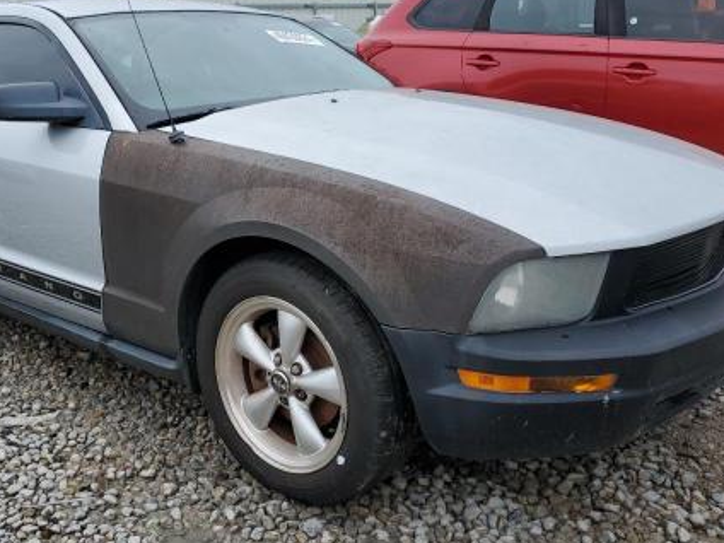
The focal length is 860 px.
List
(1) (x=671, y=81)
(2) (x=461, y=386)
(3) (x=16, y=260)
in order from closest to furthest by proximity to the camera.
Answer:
1. (2) (x=461, y=386)
2. (3) (x=16, y=260)
3. (1) (x=671, y=81)

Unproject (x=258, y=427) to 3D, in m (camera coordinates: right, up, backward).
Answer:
(-0.31, -0.47, -2.60)

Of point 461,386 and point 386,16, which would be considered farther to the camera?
point 386,16

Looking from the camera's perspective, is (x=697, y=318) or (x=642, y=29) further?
(x=642, y=29)

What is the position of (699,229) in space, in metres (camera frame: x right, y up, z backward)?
(0.89, 0.11, -2.37)

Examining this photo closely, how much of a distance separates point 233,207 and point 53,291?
3.30ft

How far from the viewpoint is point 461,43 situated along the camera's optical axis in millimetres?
5808

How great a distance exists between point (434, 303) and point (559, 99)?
3698 mm

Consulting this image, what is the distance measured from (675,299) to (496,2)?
3.89m

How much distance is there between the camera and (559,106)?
17.9 ft

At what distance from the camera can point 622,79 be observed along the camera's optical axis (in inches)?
207

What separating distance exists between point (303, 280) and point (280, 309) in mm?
139

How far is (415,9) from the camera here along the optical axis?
20.2ft

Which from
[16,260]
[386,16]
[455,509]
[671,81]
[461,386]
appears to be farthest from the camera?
[386,16]

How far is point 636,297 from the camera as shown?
7.47ft

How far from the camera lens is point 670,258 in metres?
2.34

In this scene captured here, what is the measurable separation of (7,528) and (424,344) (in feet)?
4.39

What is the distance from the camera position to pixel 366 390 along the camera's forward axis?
87.7 inches

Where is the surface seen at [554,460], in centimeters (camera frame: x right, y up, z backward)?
(61, -60, -285)

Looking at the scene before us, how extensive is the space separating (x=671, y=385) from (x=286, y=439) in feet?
3.54

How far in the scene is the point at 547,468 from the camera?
2787 millimetres

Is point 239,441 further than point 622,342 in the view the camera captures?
Yes

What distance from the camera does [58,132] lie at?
292 cm
